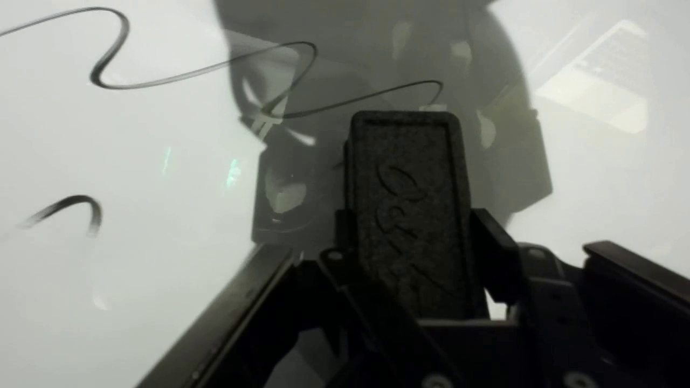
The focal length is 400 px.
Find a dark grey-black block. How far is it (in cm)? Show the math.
Pixel: (410, 205)
Endpoints: (353, 224), (470, 207)
Size in pixels = sqrt((470 - 353)**2 + (224 - 207)**2) = 118 px
Real size ~ 4.8 cm
Depth = focal length * real size / size in pixels = 400 * 4.8 / 118 = 16.3 cm
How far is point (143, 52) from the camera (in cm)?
20.2
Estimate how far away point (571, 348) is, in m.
0.079
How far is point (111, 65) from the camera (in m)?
0.196
